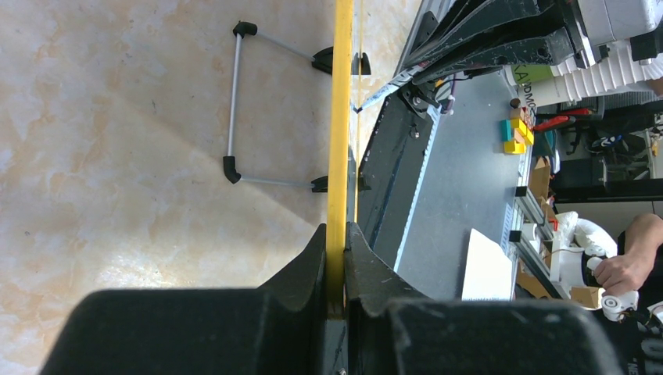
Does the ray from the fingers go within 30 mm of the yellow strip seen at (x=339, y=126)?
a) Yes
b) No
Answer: b)
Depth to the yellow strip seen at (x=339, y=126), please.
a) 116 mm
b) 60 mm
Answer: a)
